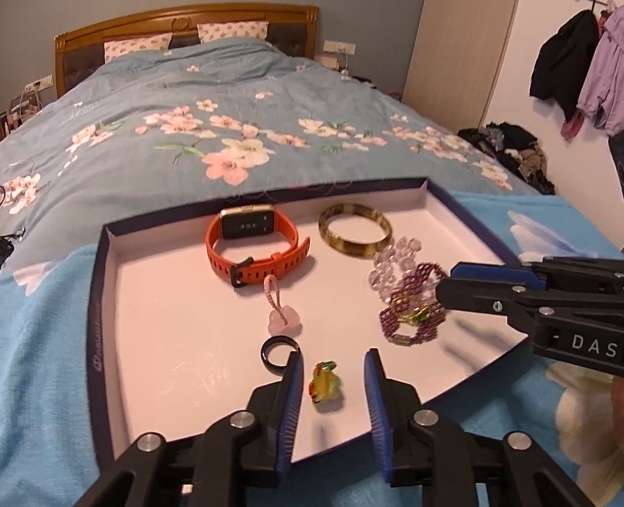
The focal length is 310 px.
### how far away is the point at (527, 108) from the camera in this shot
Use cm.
The depth is 134.0 cm.

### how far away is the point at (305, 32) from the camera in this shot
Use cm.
The depth is 174.8 cm.

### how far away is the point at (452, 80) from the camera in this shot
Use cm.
The depth is 183.3 cm.

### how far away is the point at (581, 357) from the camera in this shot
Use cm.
The depth is 8.0 cm.

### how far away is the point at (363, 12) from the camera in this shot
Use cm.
The depth is 180.2 cm.

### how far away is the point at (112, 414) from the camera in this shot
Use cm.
The depth is 11.4 cm.

